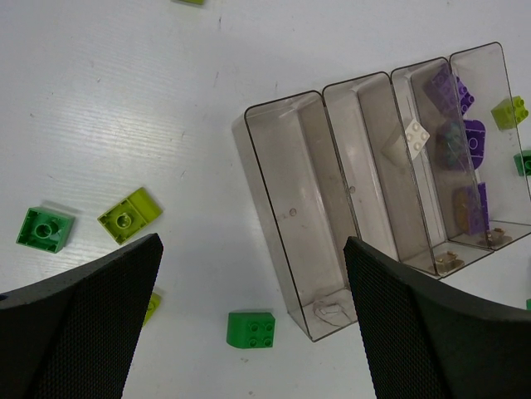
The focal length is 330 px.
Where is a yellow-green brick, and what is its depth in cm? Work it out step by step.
Position in the image: (138, 209)
Endpoints: (109, 231), (153, 199)
Span in pixels = √((153 − 109)² + (231 − 199)²) = 54 px
Real span ≈ 4.9 cm
Depth = focal length × real span / span in pixels = 330 × 4.9 / 54 = 29.9 cm
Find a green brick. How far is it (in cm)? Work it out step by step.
Position in the image: (250, 330)
Endpoints: (227, 330), (274, 331)
Span in pixels = √((274 − 227)² + (331 − 330)²) = 47 px
Real span ≈ 4.9 cm
Depth = focal length × real span / span in pixels = 330 × 4.9 / 47 = 34.4 cm
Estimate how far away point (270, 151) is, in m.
0.350
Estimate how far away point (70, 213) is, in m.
0.299
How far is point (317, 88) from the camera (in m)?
0.363
